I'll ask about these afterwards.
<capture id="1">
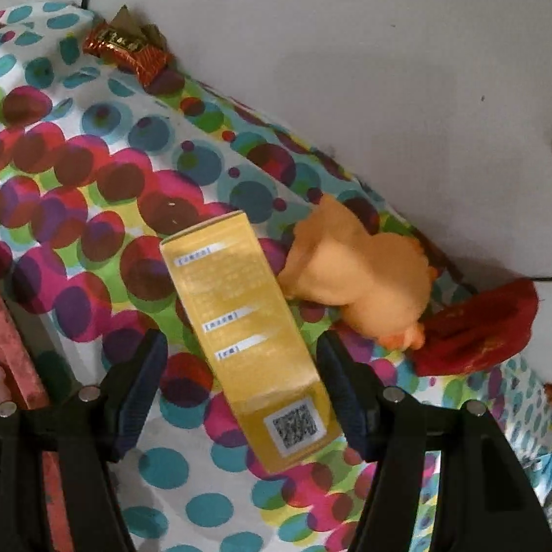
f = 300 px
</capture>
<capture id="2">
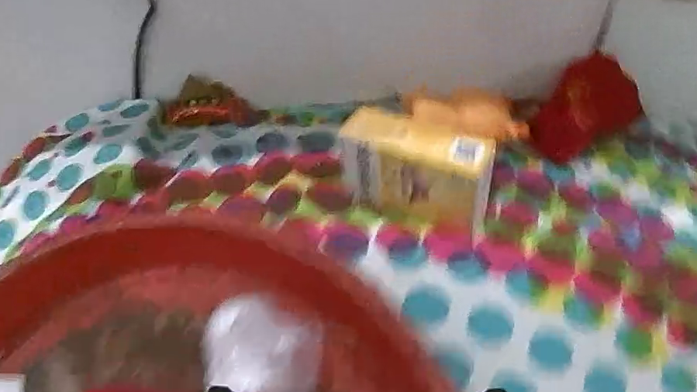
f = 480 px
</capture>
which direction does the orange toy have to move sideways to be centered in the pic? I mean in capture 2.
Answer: left
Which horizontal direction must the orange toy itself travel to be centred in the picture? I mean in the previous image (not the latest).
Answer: left
